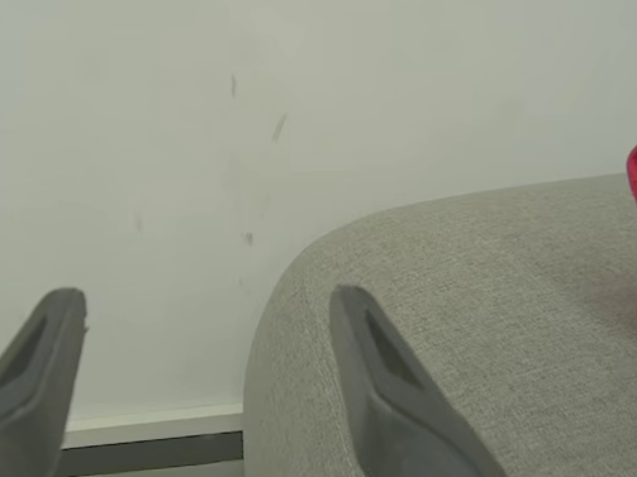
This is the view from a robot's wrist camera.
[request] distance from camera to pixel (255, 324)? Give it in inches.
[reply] 21.6in
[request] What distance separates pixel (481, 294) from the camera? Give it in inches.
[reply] 10.6in
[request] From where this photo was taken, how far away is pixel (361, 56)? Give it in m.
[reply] 0.460m
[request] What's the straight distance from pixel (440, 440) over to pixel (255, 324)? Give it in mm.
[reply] 476mm
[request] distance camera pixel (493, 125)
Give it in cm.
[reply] 50.4cm
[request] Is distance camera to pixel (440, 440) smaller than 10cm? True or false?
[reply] true
